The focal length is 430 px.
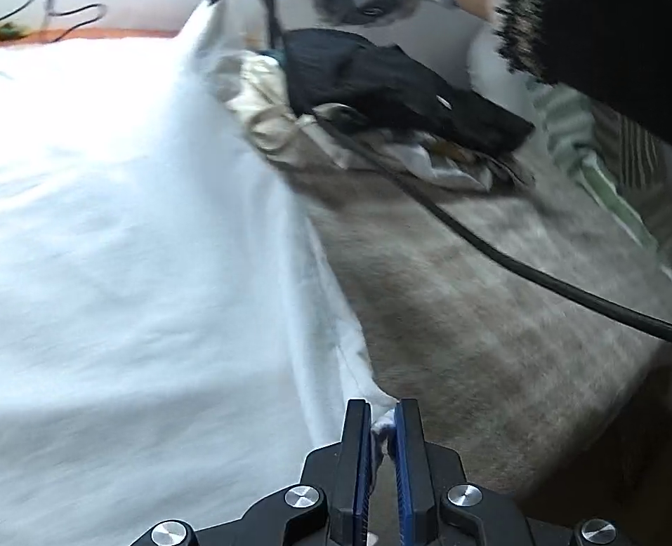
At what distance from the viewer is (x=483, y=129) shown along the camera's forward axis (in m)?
0.38

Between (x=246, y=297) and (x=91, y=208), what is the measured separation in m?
0.10

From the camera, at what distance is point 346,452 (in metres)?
0.10

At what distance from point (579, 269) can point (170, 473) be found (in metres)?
0.37

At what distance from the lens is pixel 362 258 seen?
244mm

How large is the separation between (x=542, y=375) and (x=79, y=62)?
47.2 centimetres

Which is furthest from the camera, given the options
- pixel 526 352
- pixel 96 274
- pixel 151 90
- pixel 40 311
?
pixel 151 90

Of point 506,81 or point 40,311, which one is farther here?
point 506,81

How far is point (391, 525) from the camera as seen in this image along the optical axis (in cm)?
13.2

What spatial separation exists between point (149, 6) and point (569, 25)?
0.53 meters

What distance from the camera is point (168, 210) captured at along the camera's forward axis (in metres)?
0.21

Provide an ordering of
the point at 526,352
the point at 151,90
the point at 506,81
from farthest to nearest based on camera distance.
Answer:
the point at 506,81, the point at 151,90, the point at 526,352

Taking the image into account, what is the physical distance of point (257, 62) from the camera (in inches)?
15.04

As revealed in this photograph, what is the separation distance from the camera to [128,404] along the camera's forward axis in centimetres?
13.1

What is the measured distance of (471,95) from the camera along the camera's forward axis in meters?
0.39

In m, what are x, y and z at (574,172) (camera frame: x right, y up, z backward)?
(0.394, 0.175, -0.630)

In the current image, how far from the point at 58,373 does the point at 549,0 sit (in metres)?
0.26

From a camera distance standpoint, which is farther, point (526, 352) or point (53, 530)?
point (526, 352)

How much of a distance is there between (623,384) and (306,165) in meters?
0.28

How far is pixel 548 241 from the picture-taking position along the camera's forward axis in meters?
0.37

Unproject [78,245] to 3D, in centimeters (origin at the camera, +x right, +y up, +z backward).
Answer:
(-11.9, 1.5, -17.4)

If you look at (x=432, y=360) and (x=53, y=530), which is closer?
(x=53, y=530)

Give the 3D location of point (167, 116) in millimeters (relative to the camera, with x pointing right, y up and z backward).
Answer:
(-121, 112, -276)
